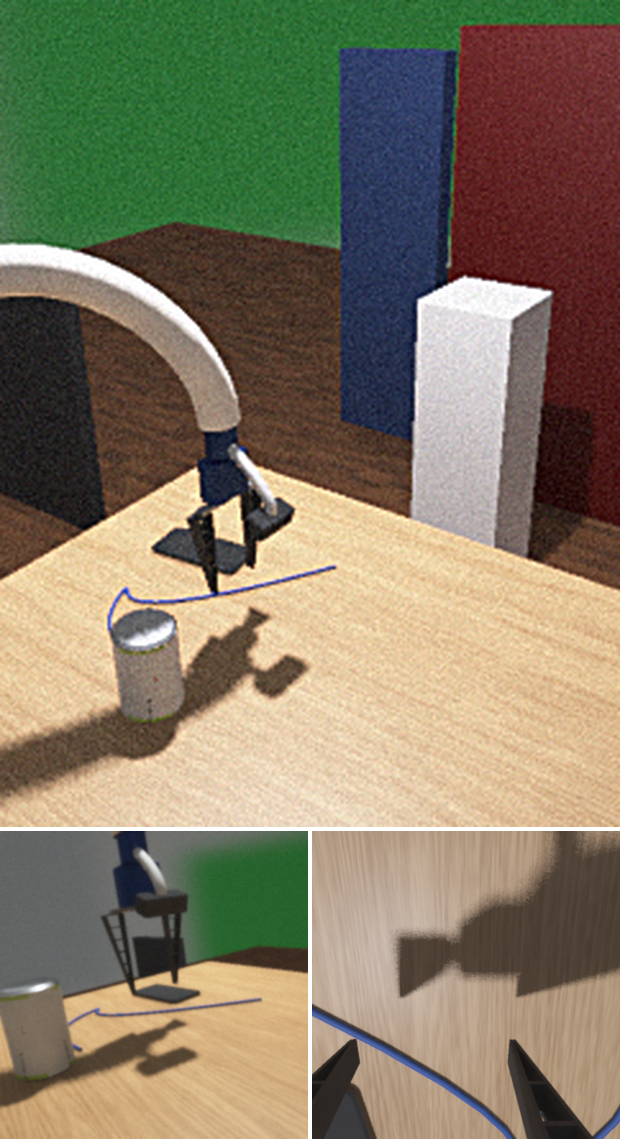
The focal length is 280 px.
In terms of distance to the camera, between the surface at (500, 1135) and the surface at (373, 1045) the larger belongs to the surface at (500, 1135).
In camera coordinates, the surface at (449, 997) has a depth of 0.176 m.
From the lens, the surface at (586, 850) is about 0.153 m away.
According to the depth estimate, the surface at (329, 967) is 0.166 m from the camera.
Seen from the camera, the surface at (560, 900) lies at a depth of 0.160 m.
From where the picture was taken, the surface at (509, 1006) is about 0.181 m away.
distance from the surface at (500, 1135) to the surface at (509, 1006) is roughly 0.107 m
